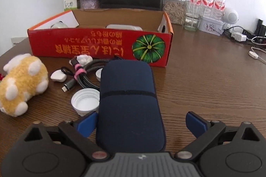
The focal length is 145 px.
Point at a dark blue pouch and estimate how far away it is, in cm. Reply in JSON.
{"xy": [129, 99], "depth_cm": 15.6}
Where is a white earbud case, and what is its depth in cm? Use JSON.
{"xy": [58, 75], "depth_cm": 21.8}
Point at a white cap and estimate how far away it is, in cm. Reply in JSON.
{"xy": [85, 101], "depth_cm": 17.5}
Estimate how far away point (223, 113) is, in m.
0.195
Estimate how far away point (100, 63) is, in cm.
26.0
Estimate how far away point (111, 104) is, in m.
0.149
